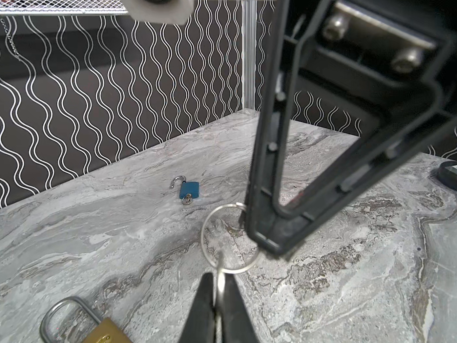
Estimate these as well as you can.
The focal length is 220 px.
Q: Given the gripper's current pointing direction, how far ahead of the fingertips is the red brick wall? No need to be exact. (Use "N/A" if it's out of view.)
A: N/A
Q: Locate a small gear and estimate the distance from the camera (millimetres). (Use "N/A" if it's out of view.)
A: N/A
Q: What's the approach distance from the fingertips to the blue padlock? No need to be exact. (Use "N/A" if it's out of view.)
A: Roughly 301 millimeters.
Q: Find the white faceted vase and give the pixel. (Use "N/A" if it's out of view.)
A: N/A
